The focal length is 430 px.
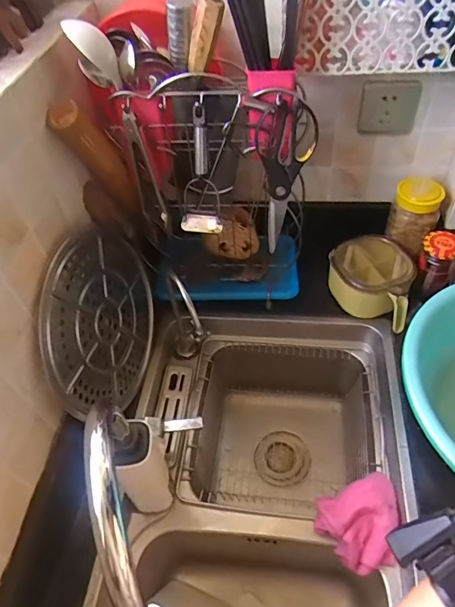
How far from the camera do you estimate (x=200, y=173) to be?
24.10 inches

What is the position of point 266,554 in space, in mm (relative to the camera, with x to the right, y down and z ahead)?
(66, 424, 734)

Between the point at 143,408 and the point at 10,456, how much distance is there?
9.79 inches

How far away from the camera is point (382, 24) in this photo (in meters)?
0.527

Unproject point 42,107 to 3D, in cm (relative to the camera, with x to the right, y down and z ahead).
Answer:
(-22.3, -23.6, 52.6)

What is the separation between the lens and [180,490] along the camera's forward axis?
0.683 m

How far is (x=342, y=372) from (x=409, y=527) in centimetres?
40.8

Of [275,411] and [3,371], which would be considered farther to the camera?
[275,411]

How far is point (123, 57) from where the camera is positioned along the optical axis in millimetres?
546

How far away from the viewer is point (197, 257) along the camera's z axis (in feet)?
2.682

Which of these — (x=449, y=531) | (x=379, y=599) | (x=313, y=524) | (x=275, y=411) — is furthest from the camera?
(x=275, y=411)

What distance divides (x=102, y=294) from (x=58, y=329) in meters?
0.109

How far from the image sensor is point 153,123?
1.964 ft

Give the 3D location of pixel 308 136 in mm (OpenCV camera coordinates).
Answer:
(111, -230, 590)

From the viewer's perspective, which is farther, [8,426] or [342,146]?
[342,146]

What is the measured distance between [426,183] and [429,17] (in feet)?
1.060

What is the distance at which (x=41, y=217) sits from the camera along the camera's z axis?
0.529 m

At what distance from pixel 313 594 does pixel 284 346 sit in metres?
0.410

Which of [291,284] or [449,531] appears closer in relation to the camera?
[449,531]

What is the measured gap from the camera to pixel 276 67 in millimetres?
552

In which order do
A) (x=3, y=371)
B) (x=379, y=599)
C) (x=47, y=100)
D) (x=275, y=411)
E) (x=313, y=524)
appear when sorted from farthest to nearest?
(x=275, y=411) → (x=379, y=599) → (x=313, y=524) → (x=47, y=100) → (x=3, y=371)

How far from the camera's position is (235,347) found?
0.830m

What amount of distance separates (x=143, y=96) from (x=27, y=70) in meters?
0.135
